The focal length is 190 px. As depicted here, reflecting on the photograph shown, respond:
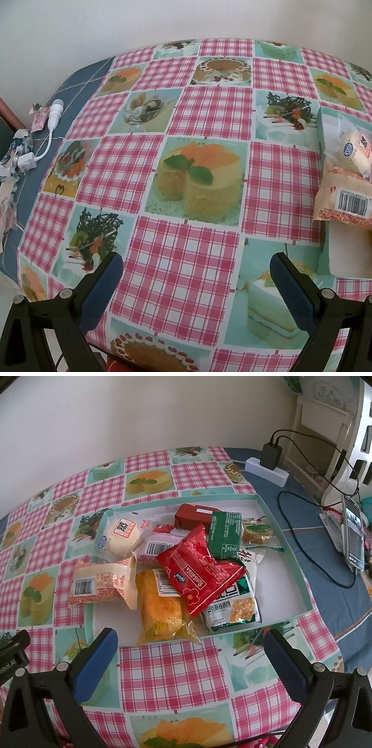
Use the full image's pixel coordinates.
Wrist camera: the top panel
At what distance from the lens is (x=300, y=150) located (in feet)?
0.71

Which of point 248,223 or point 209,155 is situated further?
point 209,155

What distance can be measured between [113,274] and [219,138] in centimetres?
21.2

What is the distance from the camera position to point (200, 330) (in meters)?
0.14

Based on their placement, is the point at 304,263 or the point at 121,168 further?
the point at 121,168

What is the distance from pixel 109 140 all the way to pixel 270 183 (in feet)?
0.85

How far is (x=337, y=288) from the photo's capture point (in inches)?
5.18

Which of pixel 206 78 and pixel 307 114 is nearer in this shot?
pixel 307 114

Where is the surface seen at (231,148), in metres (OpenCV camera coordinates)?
(0.058, -0.049, 0.237)

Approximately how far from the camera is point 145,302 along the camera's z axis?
17.0 cm

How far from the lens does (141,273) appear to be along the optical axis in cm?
18.9

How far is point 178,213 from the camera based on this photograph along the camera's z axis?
214mm

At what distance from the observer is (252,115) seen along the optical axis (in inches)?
10.06

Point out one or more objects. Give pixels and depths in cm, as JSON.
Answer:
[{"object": "tray", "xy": [323, 128], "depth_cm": 18.6}, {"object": "pink-check cake-print cloth", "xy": [190, 120], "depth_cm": 27.7}]

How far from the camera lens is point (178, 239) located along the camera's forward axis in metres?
0.20

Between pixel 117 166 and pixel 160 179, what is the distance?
0.08m

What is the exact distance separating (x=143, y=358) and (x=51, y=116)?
531 millimetres

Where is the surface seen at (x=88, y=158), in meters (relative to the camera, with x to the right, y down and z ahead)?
(-0.166, -0.050, 0.292)
